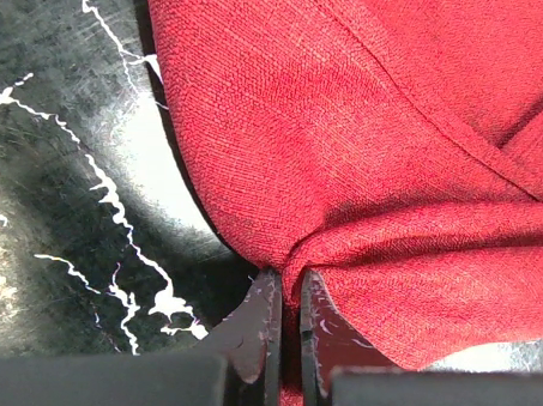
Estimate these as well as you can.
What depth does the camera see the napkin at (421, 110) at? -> It's roughly 6.1 inches from the lens.
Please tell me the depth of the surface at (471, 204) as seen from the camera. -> 6.6 inches or so.
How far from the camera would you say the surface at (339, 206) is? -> About 5.9 inches from the camera.
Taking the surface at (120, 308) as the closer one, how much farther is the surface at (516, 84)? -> That's about 1.5 inches.
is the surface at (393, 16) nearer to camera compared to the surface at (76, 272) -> no
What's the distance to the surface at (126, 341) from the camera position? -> Looks like 5.5 inches.
